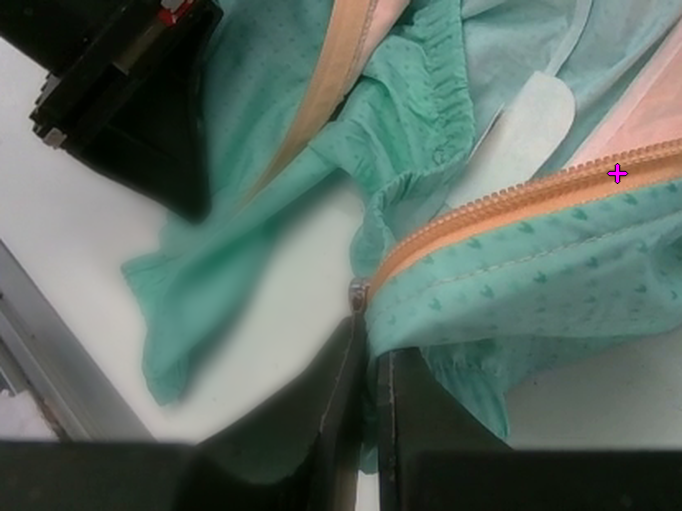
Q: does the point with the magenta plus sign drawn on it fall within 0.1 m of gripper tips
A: yes
